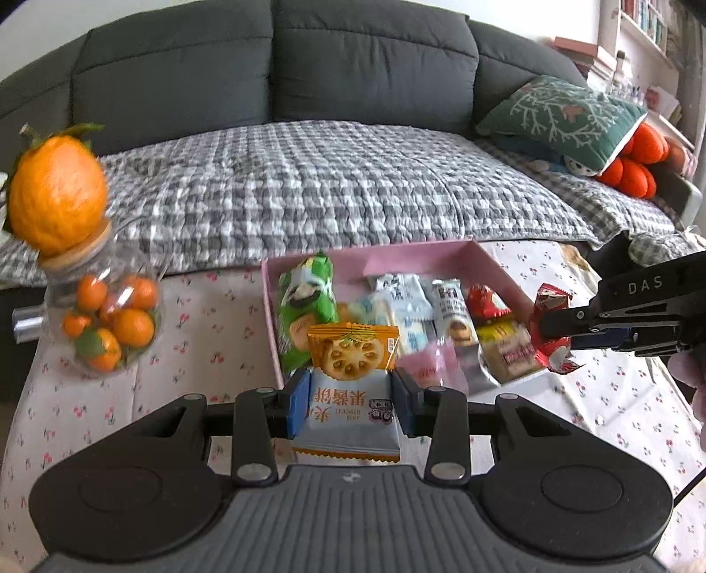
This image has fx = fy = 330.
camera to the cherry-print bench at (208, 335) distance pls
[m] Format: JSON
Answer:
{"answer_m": 0.301}
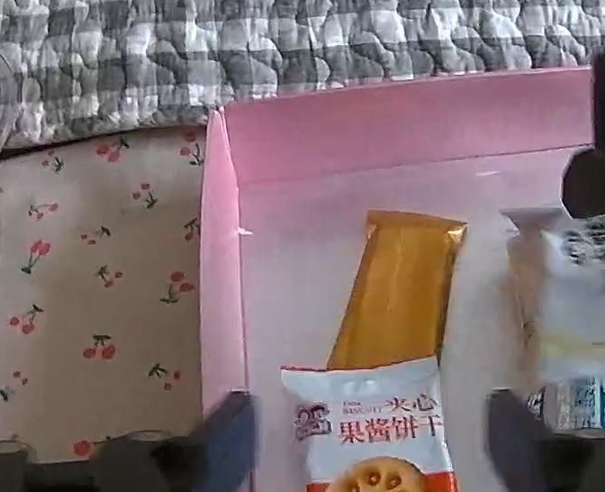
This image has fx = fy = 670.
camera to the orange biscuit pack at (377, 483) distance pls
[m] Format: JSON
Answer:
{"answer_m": 0.184}
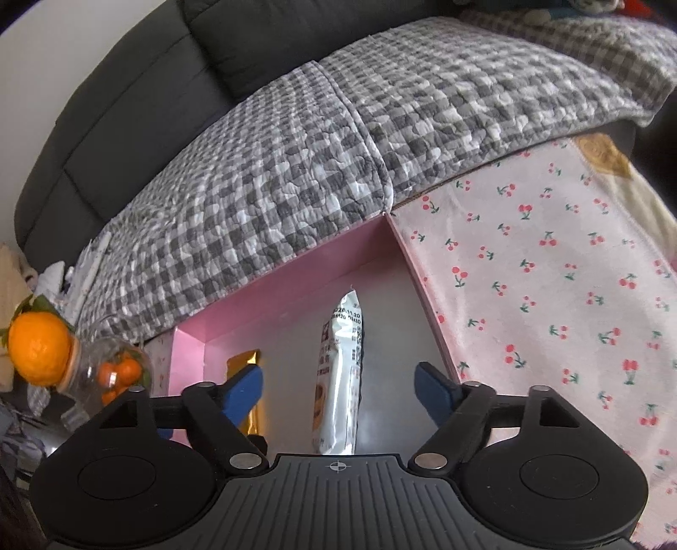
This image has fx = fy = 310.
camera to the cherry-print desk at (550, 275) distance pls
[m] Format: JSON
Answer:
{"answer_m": 0.196}
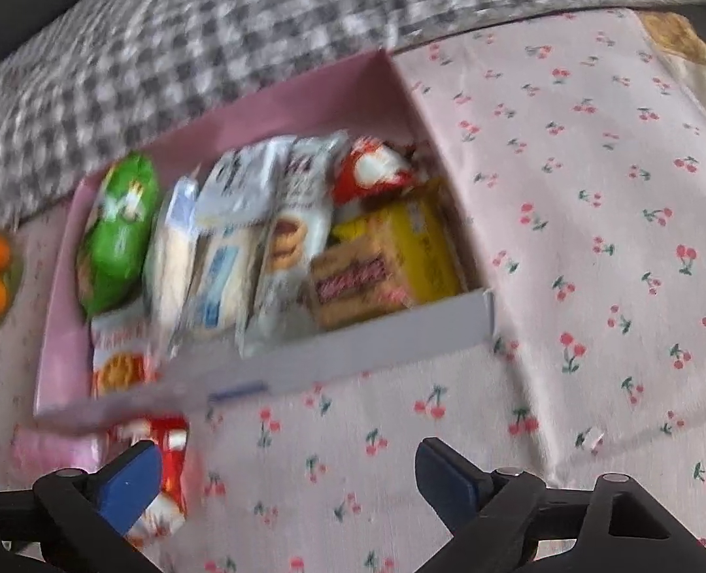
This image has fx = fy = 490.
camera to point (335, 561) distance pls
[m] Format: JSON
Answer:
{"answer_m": 0.189}
